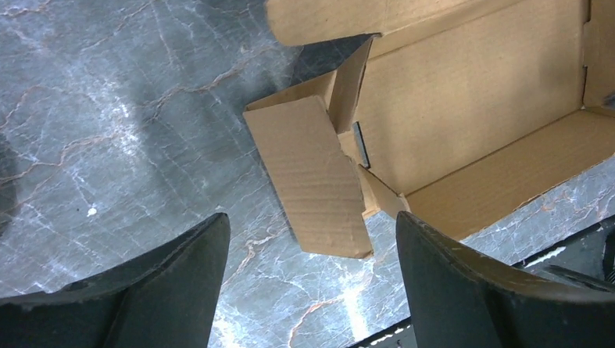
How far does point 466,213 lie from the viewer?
186 mm

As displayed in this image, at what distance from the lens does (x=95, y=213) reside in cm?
16.3

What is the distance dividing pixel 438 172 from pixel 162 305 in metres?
0.18

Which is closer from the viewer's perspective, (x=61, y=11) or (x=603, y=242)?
(x=61, y=11)

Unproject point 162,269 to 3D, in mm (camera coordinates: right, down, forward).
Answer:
(-37, 24, 86)

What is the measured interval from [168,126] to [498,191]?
18.4 cm

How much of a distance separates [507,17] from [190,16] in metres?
0.18

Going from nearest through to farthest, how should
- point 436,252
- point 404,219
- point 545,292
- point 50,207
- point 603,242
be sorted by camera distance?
point 545,292 < point 436,252 < point 404,219 < point 50,207 < point 603,242

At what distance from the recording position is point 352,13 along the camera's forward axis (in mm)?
111

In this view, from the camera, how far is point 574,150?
0.670ft

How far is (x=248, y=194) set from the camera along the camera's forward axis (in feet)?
0.60

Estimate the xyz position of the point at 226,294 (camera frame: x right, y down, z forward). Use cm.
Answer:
(-4.8, 7.1, 19.9)

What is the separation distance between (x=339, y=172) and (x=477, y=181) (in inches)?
4.27

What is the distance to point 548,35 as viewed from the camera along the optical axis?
0.691ft

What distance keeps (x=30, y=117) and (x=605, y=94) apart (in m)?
0.33

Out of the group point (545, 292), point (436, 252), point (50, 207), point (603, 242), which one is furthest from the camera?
point (603, 242)

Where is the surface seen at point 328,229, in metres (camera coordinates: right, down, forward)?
(0.011, 0.028, 0.168)

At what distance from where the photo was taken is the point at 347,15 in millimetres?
110

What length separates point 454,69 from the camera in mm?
196

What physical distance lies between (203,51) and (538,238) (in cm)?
28.9

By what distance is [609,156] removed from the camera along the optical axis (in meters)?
0.19

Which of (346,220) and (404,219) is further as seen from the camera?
(346,220)
